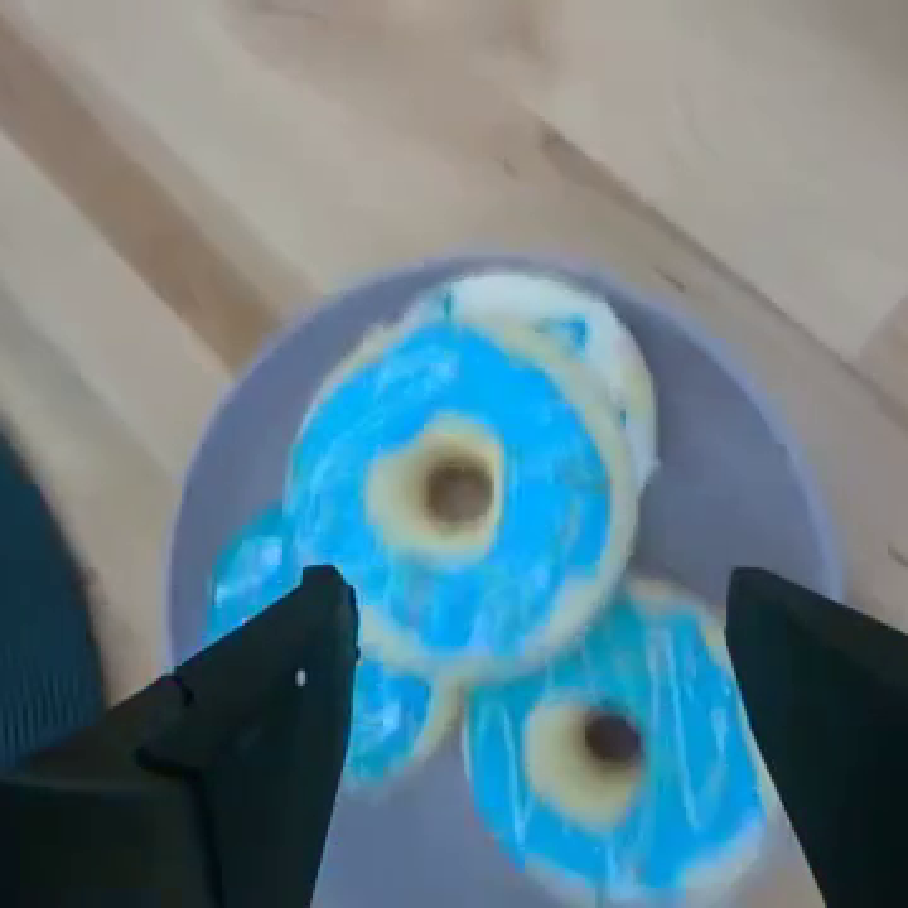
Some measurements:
Picture-wise, does getting the blue-iced donut at x=619, y=780 to the blue donut at x=455, y=392 require moving it down or up? -> up
Is the blue donut at x=455, y=392 to the left or right of the blue-iced donut at x=619, y=780 in the image? -> left
